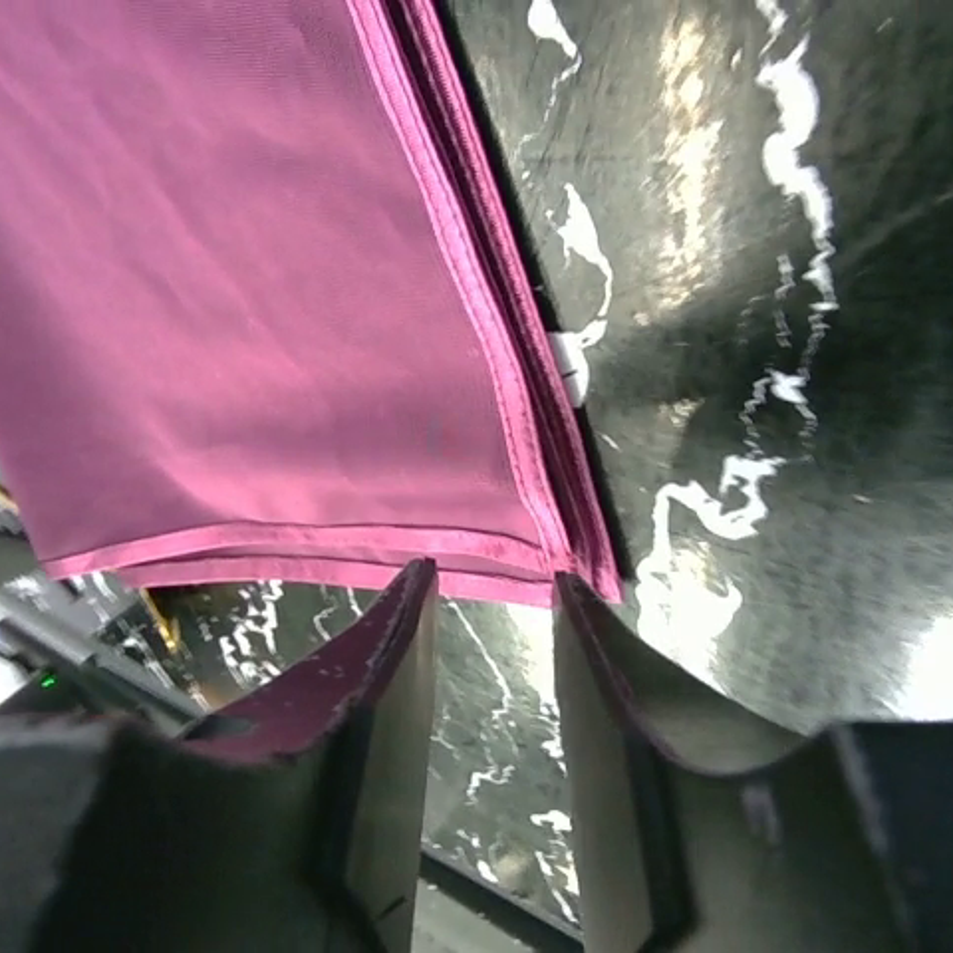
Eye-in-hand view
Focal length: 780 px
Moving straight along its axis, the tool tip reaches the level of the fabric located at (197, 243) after 9.8 cm.
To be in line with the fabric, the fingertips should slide 7.7 cm left.
